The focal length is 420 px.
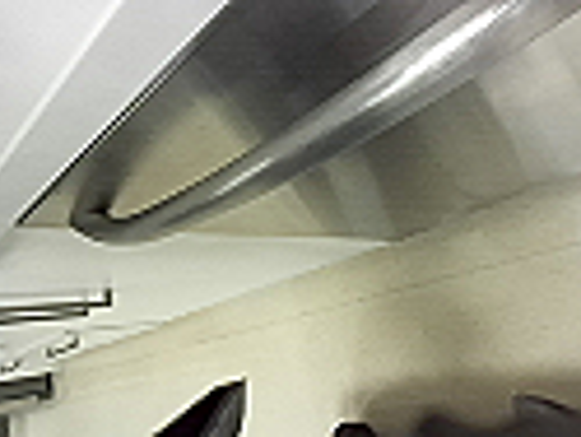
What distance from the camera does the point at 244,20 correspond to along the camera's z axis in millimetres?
203

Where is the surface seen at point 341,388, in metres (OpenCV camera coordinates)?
(0.135, 0.444, 1.092)

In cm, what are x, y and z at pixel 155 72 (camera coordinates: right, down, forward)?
(-6.9, -7.6, 22.1)

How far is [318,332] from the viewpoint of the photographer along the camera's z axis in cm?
116.2

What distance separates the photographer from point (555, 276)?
0.783 m

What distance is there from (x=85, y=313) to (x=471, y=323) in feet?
2.723

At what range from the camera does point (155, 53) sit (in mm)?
207

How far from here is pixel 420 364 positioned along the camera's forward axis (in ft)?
3.107

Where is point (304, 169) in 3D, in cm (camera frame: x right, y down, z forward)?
(0.8, -2.6, 22.2)

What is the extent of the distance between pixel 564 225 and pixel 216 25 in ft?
2.667

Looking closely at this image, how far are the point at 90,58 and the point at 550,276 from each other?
858mm

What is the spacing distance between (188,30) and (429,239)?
856 millimetres

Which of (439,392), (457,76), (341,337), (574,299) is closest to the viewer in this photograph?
(457,76)

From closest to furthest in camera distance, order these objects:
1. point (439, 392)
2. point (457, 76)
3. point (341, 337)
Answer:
point (457, 76)
point (439, 392)
point (341, 337)

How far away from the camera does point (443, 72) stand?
17.7cm

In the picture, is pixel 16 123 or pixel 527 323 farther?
pixel 527 323

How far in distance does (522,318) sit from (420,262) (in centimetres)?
24.2

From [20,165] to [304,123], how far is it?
19.7cm

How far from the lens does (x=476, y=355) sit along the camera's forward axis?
0.866 metres

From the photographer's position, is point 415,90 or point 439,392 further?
point 439,392

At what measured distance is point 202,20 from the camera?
19.8 cm

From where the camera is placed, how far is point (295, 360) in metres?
1.212

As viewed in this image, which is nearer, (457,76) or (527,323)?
(457,76)
